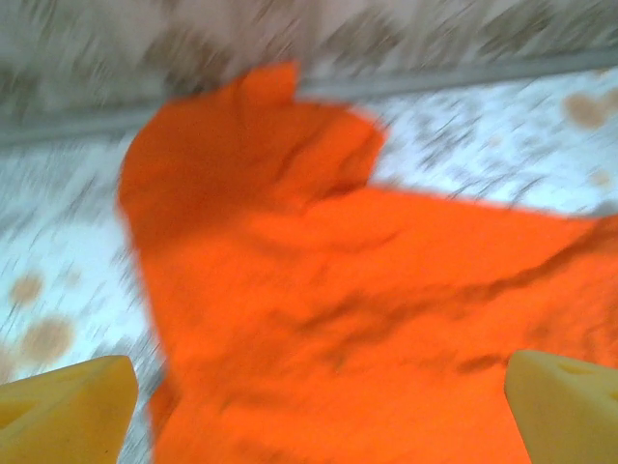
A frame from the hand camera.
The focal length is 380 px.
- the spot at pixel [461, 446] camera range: 8.7 in
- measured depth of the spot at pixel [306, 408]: 8.3 in
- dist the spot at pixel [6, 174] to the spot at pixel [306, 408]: 10.6 in
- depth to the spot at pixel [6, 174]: 10.7 in
